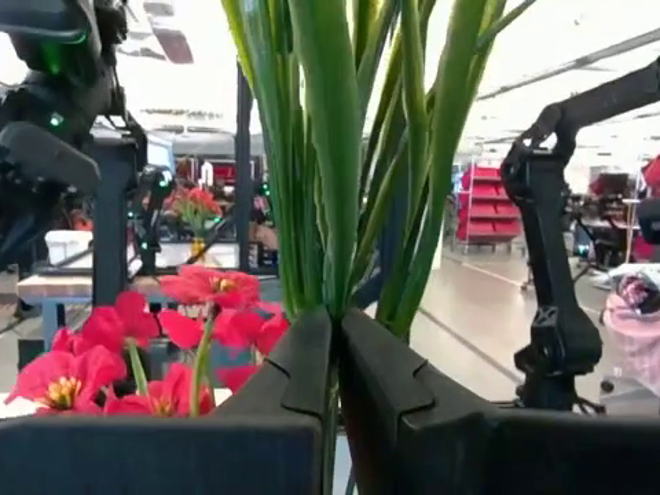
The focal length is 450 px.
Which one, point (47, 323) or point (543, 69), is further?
point (543, 69)

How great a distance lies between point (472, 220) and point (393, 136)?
6410 millimetres

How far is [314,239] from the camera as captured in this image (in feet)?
0.36

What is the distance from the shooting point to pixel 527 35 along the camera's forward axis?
192.42 inches

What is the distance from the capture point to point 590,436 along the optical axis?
0.04 meters

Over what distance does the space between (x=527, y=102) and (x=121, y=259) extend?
18.180 ft

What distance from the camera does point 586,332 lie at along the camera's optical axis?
650 millimetres

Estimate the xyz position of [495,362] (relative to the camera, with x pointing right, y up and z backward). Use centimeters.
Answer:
(122.8, -85.9, -341.5)

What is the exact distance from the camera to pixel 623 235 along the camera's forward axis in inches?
194.96

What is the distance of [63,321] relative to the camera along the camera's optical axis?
63.47 inches

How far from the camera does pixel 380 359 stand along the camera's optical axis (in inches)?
3.01

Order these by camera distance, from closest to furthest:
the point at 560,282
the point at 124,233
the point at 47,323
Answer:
the point at 124,233, the point at 560,282, the point at 47,323

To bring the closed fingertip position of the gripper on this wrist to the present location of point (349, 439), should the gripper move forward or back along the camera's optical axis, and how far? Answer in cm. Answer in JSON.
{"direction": "back", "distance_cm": 2.2}

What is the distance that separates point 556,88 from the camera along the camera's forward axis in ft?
16.61

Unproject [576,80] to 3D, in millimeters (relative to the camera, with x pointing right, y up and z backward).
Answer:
(2597, 1766, -4911)

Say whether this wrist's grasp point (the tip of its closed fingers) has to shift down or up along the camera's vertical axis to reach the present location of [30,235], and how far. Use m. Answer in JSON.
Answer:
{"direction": "up", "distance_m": 0.028}

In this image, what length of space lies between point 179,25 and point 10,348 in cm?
343.1

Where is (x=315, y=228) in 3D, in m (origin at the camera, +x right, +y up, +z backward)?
(-0.004, 0.005, -0.110)

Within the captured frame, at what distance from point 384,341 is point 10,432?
62mm

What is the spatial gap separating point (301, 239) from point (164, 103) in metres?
5.11

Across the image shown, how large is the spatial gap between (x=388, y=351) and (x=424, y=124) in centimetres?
6.1

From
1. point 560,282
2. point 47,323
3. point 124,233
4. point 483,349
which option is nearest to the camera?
point 124,233

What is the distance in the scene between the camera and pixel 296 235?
11.3 centimetres

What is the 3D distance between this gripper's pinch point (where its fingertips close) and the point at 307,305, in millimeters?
10

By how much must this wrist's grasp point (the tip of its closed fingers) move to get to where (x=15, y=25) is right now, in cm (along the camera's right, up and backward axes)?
(-19.0, 15.4, -14.3)

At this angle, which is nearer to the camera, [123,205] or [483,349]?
[123,205]
